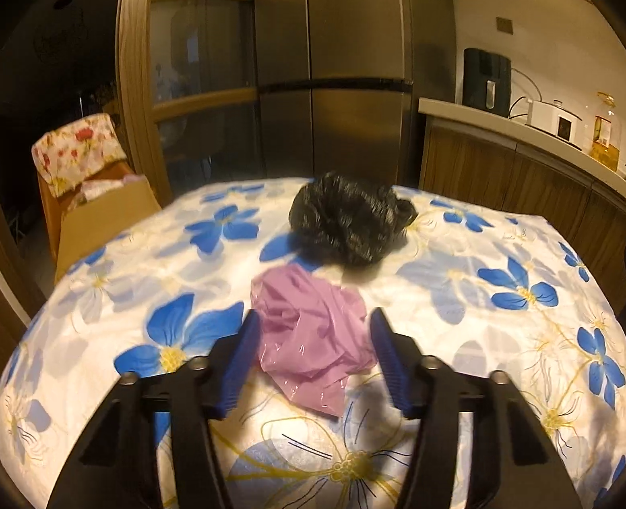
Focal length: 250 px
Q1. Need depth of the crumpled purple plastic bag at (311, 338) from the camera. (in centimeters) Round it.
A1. 12 centimeters

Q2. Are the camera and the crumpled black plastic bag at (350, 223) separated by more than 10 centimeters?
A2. Yes

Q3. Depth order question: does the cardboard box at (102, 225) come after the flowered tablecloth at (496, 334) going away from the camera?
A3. Yes

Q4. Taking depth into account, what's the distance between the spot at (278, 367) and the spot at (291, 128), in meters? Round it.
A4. 1.00 meters

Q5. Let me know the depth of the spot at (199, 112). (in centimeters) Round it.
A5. 87 centimeters

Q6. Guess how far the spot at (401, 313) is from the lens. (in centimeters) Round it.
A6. 16 centimeters

